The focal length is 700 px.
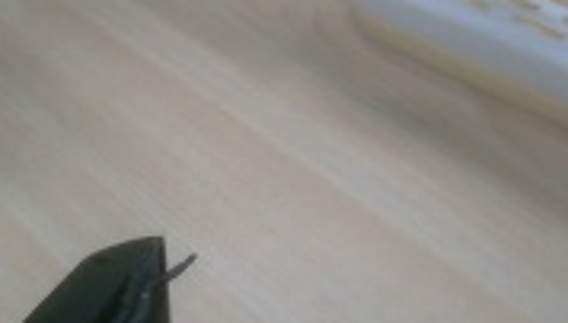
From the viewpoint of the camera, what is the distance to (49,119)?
27.7 cm

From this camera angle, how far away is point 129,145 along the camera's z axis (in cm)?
26.0

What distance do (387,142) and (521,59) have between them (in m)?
0.052

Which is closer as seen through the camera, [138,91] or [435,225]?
[435,225]

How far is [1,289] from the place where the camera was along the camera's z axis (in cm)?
22.7

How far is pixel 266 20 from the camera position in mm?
295

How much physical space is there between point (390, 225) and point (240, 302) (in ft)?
0.172

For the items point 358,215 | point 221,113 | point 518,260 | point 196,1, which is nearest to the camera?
point 518,260

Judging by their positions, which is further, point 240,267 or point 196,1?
point 196,1

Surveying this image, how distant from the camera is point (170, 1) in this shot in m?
0.315

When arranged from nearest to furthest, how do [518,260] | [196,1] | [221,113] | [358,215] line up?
[518,260]
[358,215]
[221,113]
[196,1]

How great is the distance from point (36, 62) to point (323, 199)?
14.9 centimetres

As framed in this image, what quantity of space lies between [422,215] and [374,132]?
0.040 metres

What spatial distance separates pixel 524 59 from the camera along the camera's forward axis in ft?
0.744

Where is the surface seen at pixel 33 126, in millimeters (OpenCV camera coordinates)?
(-96, -13, 276)

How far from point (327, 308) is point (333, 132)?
0.071 meters

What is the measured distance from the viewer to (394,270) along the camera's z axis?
0.206 meters

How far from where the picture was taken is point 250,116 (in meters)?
0.259

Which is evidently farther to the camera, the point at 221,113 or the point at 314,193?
the point at 221,113

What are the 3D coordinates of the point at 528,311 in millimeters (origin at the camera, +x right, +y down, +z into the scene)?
(69, 42, 189)

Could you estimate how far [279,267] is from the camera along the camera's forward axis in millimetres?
214

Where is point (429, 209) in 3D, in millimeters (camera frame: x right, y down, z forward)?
(46, 15, 218)

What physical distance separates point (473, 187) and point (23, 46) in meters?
0.204
